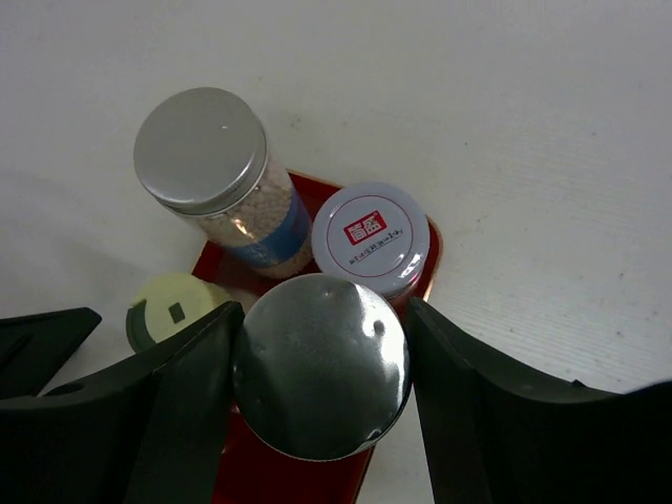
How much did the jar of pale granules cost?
I can't tell the price of that jar from a photo.

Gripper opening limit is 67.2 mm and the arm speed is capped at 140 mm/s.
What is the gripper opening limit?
The gripper opening limit is 67.2 mm.

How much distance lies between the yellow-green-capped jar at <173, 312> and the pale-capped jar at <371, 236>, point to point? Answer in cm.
10.5 centimetres

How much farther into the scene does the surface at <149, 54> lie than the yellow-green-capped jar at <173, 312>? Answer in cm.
19.1 centimetres

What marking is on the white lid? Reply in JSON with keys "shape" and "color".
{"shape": "rectangle", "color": "red"}

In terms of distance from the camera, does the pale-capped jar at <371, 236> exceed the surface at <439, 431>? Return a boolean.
true

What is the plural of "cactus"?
The plural of "cactus" is "cacti" or "cactuses".

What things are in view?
I can see black gripper fingers around a shiny metal-topped container, a clear jar of pale granules, a white-lidded container, a yellow-green-capped container and a red tray on a whitish surface.

